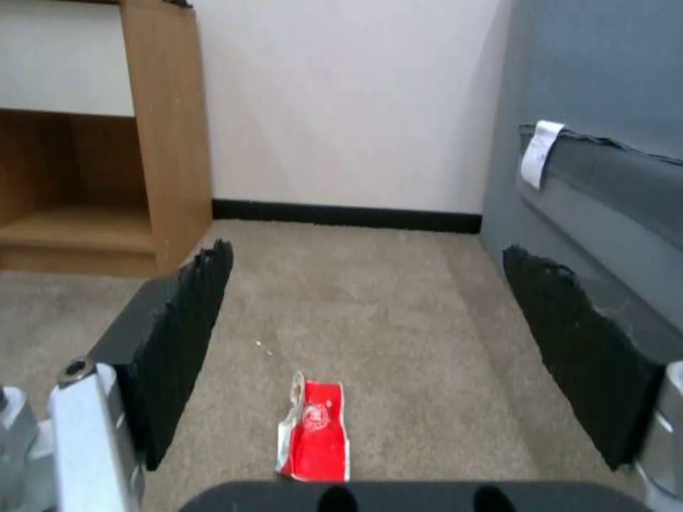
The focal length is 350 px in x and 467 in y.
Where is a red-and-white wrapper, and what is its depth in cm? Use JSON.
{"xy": [311, 434], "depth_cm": 44.9}
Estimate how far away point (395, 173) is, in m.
1.03
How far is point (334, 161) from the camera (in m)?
1.02
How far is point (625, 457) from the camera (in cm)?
8.0
